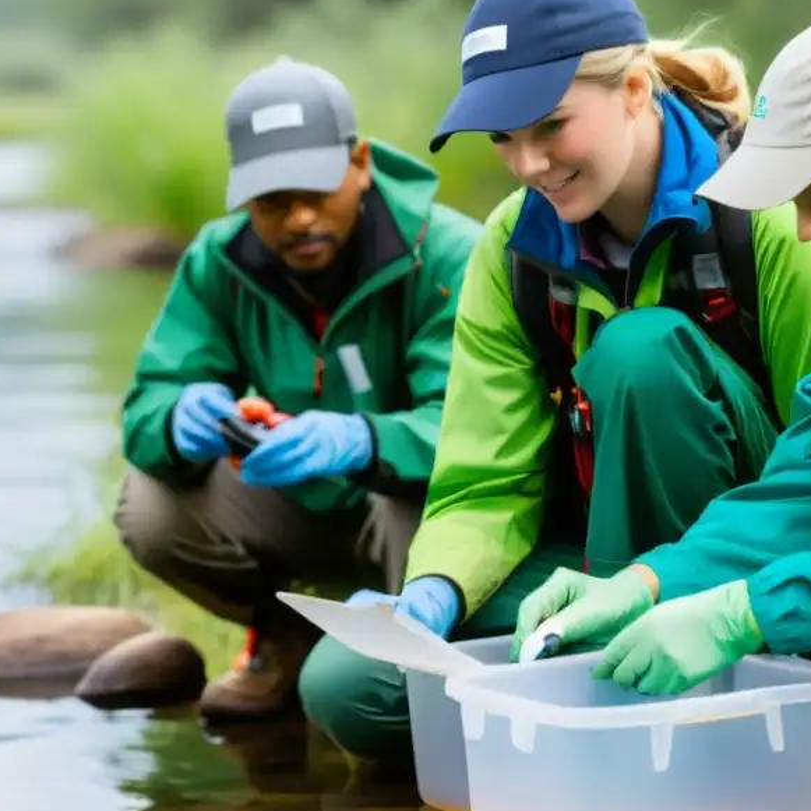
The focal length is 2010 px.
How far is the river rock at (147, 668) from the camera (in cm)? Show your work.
Edges: (76, 685), (205, 681)
Physical span ≈ 25.7 cm
Apparent span = √((205 − 76)² + (685 − 681)²) = 129 px
Distance = focal length × physical span ÷ apparent span = 2010 × 25.7 ÷ 129 = 400.4 cm
